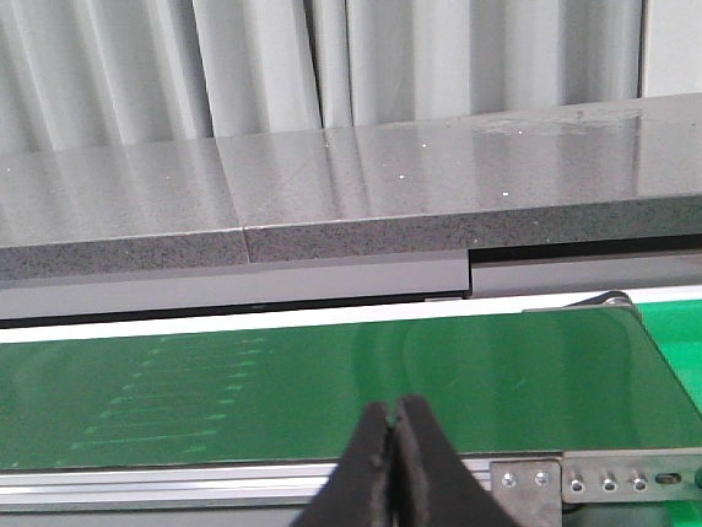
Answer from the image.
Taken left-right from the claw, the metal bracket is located 6.2 cm right.
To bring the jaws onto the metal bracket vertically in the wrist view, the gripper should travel 12.8 cm down.
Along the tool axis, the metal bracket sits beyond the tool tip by 14.6 cm.
